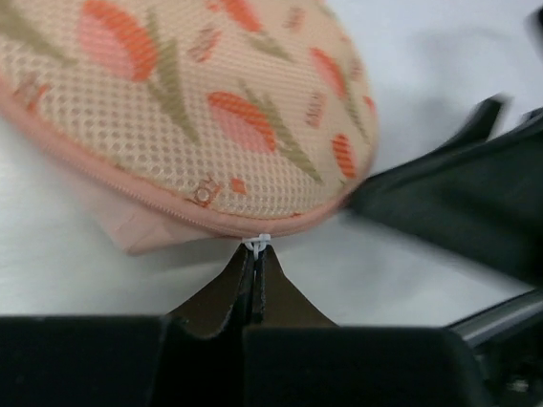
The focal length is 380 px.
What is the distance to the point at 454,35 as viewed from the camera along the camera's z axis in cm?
34.0

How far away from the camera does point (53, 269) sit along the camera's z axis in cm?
15.8

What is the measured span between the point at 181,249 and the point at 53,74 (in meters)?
0.10

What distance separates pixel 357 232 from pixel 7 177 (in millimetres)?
196

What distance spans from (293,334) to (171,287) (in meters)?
0.16

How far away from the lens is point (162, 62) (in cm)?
15.6

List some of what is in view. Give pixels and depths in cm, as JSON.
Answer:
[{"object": "pale pink strip", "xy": [127, 224], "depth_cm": 13.7}]

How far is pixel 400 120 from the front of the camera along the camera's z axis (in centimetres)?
28.6

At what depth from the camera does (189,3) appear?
6.95 inches

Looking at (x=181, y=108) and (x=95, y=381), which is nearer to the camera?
(x=95, y=381)

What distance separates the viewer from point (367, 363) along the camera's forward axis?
0.103ft

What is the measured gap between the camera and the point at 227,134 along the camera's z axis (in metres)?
0.16

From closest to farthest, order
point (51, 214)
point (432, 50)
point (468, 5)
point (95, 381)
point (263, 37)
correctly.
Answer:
point (95, 381)
point (51, 214)
point (263, 37)
point (432, 50)
point (468, 5)

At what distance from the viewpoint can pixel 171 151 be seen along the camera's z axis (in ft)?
0.47

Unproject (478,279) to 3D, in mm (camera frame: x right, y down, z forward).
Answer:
(180, 66, 321)

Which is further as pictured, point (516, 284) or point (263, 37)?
point (263, 37)

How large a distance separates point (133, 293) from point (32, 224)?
52 millimetres

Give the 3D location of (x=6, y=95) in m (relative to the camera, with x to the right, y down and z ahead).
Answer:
(-0.088, -0.036, 0.123)
